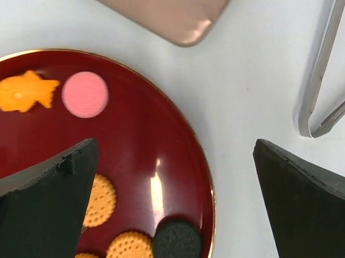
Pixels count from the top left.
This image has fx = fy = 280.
For alignment with the glossy plate at (153, 127), the direction of travel is left.
